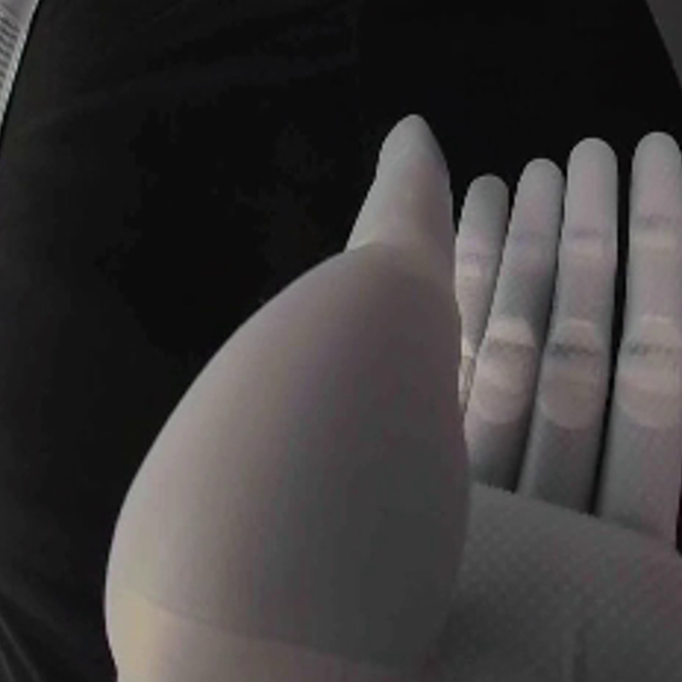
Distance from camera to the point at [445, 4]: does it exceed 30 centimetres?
Yes.
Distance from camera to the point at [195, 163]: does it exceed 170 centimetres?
No.
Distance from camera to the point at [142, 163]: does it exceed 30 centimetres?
Yes.
